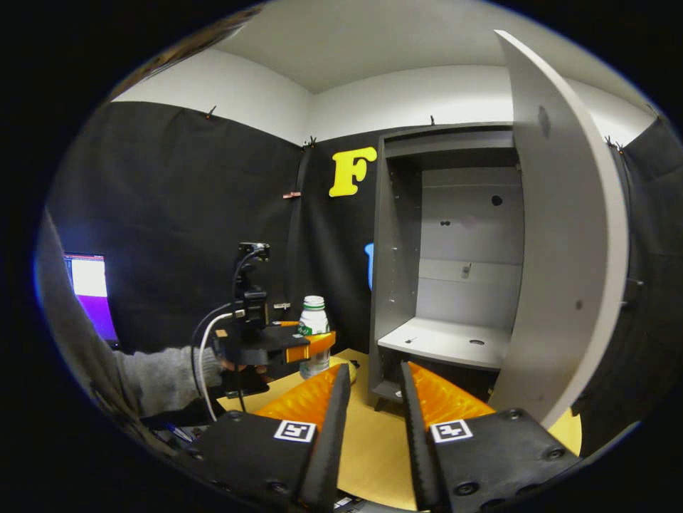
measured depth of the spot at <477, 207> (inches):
24
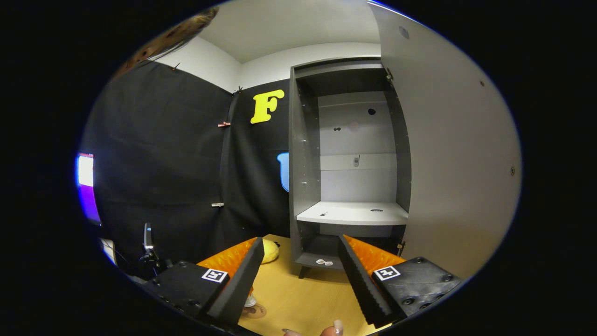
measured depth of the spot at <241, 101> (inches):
43
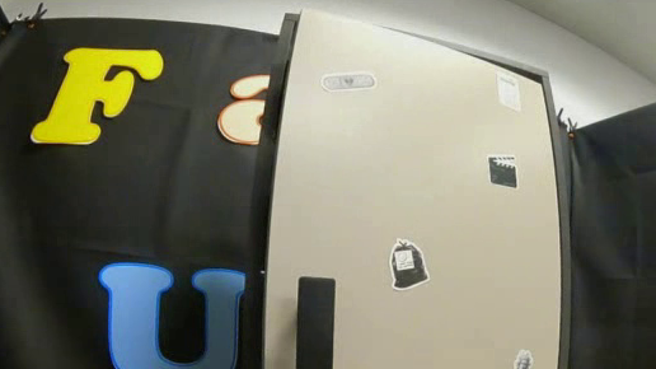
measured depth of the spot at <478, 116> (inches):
19
